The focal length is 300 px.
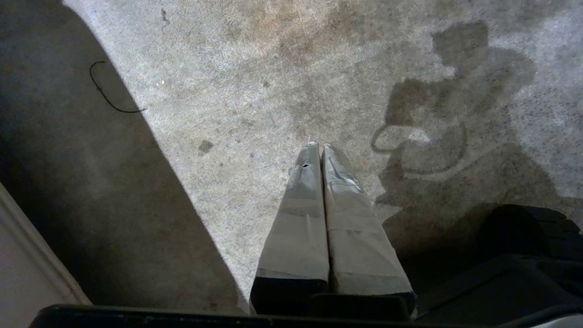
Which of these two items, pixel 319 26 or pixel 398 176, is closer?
pixel 319 26

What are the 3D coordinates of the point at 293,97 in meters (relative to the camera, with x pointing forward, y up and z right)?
(0.432, 0.105, 0.004)

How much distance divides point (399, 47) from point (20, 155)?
62.6 centimetres

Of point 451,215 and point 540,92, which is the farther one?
point 451,215

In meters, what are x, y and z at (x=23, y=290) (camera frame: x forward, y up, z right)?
(0.336, -0.139, -0.305)

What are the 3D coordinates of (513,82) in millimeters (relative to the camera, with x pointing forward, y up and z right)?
(406, 121, 311)

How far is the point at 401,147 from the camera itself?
0.448 m

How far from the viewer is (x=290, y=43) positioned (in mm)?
407

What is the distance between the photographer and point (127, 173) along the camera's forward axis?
491 millimetres

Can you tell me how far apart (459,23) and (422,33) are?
47 mm

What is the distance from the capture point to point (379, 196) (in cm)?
47.8

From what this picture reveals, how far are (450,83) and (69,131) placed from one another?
58.9cm

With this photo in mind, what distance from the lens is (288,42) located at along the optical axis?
407mm

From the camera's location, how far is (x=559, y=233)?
375 millimetres

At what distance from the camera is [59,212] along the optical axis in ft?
1.723

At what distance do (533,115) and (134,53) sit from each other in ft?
1.920

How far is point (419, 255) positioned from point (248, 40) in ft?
1.469

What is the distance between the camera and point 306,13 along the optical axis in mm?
393

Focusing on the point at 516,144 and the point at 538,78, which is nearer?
the point at 538,78

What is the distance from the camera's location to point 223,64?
42.2cm

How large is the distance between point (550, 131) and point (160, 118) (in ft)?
1.917
